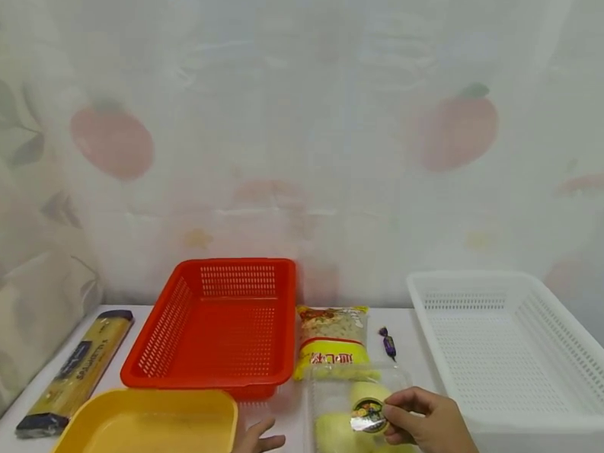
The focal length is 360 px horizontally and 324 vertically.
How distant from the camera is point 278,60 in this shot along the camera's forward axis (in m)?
0.58

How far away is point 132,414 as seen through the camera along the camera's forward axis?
1.910 ft

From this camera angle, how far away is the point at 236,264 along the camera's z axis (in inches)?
32.91

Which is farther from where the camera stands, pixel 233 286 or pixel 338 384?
pixel 233 286

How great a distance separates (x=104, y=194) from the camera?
73.0 cm

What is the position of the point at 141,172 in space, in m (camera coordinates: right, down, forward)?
(-0.318, -0.117, 0.707)

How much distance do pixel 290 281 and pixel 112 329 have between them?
0.39m

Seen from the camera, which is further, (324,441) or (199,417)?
(199,417)

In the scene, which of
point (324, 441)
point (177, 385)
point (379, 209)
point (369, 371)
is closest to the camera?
point (324, 441)

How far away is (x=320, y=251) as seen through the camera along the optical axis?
815mm

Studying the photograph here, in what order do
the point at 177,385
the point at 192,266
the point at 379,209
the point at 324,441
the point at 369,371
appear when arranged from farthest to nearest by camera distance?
the point at 192,266, the point at 379,209, the point at 369,371, the point at 177,385, the point at 324,441

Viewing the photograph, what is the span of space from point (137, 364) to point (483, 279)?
2.328ft

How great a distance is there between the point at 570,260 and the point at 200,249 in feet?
2.61

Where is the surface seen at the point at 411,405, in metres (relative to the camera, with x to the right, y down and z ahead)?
(0.145, 0.264, 0.470)

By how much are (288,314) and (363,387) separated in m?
0.19

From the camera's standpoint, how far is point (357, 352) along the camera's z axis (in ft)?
2.17

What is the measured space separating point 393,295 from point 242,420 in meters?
0.46

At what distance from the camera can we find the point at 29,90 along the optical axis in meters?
0.59

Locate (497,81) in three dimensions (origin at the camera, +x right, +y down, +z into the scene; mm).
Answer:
(314, -258, 582)

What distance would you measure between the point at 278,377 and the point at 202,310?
14.51 inches

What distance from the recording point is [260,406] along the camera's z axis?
0.61m

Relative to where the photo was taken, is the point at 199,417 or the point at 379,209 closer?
the point at 199,417

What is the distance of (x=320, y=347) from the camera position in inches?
26.22
